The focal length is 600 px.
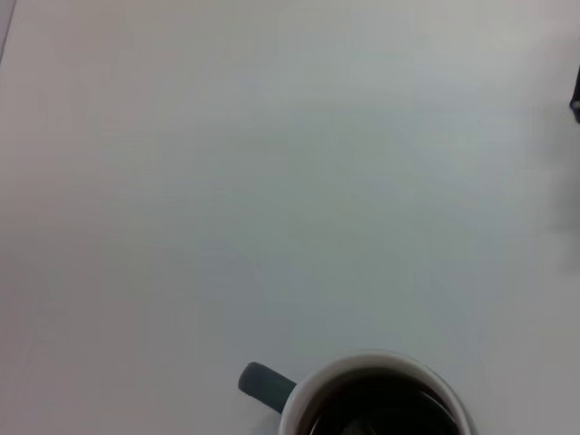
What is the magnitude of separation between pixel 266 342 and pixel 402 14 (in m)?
0.27

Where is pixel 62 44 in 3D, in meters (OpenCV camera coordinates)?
(-0.202, -0.153, 0.533)

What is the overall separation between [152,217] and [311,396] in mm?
208

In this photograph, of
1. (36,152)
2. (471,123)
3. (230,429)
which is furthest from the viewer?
(36,152)

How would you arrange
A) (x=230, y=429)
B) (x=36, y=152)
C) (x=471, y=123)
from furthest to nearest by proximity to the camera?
(x=36, y=152), (x=471, y=123), (x=230, y=429)

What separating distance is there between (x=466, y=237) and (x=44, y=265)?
291 millimetres

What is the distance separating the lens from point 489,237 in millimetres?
364

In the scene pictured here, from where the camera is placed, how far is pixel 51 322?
1.332ft

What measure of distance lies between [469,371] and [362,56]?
24.2 cm

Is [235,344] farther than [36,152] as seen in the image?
No

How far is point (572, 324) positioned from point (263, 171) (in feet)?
0.71

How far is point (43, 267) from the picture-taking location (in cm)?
42.8

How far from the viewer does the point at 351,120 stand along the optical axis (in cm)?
42.7

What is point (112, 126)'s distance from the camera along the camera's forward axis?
1.561 ft

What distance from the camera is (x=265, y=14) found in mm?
495

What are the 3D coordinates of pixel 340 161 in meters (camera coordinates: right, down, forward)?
(0.035, -0.039, 0.413)

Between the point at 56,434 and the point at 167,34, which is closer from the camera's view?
the point at 56,434

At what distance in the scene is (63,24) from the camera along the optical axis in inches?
21.46

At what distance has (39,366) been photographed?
39.3 centimetres

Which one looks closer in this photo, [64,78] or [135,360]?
[135,360]

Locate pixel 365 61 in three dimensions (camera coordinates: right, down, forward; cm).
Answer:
(5.6, -11.6, 44.8)

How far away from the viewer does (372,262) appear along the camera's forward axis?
373 mm

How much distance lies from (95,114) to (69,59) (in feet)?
0.24
